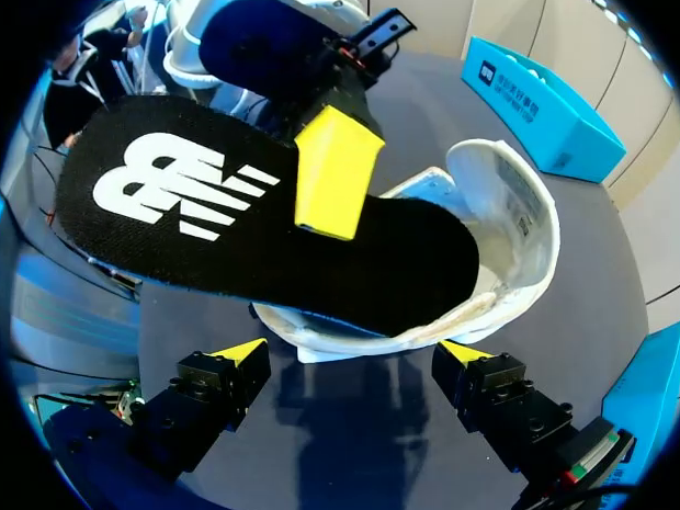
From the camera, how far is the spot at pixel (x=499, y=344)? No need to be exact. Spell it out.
one hundred eighty millimetres
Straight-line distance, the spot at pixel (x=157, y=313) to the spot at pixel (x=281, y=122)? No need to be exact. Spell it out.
two hundred sixty-three millimetres
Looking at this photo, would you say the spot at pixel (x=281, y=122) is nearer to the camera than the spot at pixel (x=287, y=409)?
yes
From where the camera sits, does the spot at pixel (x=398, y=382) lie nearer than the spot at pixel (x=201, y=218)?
no
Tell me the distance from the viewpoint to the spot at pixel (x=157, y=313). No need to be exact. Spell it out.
two hundred fifteen millimetres
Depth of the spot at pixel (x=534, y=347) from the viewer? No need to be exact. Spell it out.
one hundred seventy-two millimetres
